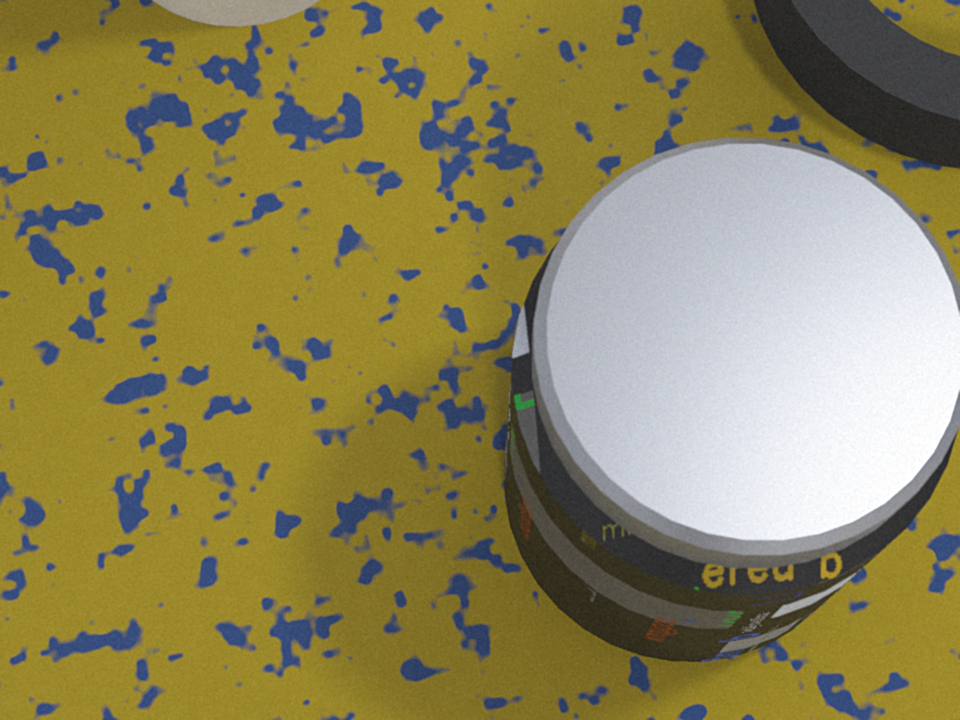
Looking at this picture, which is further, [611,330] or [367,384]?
[367,384]

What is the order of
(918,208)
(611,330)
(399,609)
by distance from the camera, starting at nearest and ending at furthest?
(611,330), (399,609), (918,208)

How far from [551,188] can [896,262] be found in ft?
0.430

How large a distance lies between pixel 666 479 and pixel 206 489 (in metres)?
0.140

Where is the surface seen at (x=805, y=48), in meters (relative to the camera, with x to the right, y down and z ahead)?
(0.072, -0.069, 0.408)

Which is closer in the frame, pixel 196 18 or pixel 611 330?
pixel 611 330

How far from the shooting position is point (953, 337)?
29.2 cm

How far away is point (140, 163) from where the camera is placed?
1.364ft

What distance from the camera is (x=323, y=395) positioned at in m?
0.400

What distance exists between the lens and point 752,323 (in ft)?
0.961

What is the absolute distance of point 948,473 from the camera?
396 mm

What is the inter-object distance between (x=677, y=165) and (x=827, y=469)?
2.17 inches

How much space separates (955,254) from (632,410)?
150mm

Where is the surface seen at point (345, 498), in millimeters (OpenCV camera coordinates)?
(-29, 29, 394)

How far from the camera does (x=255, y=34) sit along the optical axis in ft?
1.395

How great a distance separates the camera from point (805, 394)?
0.289m

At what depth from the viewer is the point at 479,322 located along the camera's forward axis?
1.329 ft
